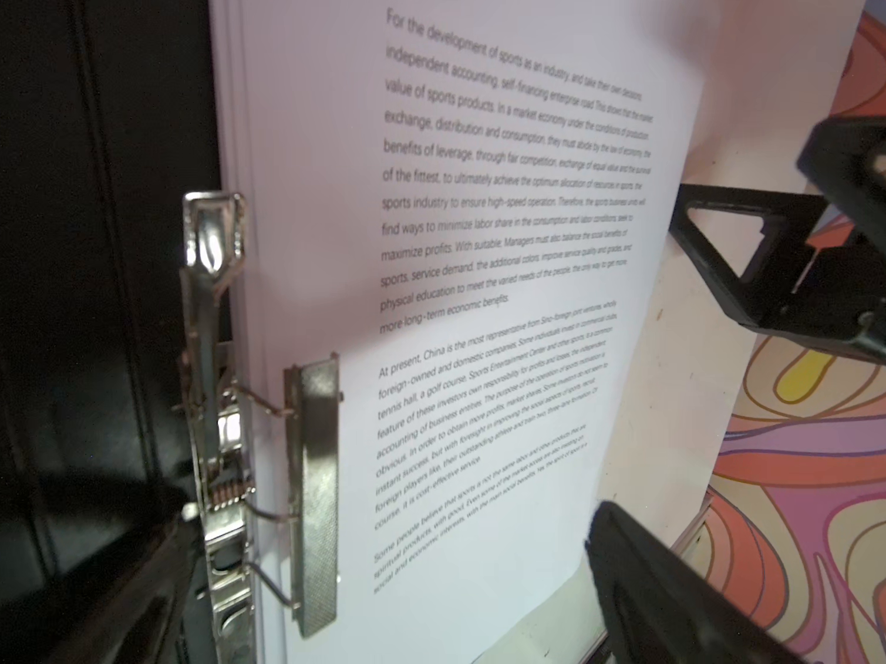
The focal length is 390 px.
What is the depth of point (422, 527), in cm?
15.0
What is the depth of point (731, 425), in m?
0.54
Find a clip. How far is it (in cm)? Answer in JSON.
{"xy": [310, 495], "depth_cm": 10.4}
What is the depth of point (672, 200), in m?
0.21
